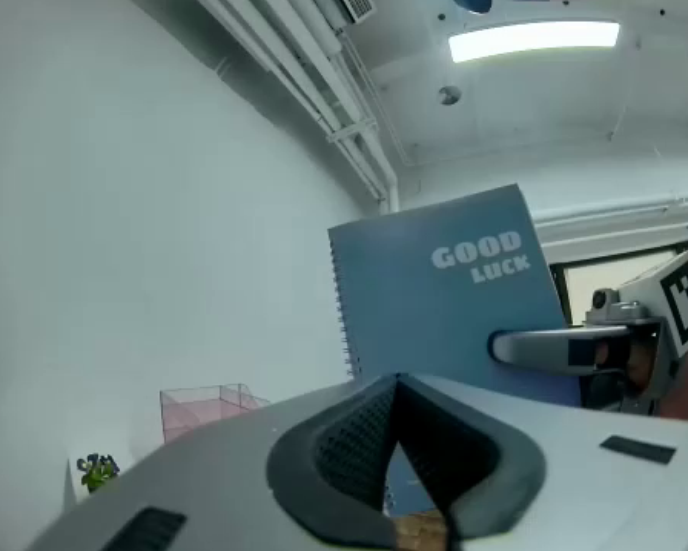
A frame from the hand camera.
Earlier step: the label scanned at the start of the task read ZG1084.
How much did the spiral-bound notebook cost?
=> I can't tell from the photo.
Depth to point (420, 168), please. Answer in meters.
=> Approximately 2.1 m
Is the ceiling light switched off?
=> No, it's on.
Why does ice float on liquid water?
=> Ice floats because water expands as it freezes, making it less dense than the liquid.
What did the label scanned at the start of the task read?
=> The label read ZG1084.
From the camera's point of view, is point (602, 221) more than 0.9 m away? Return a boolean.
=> True
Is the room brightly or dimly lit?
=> The room is brightly lit, with a glowing light panel overhead.
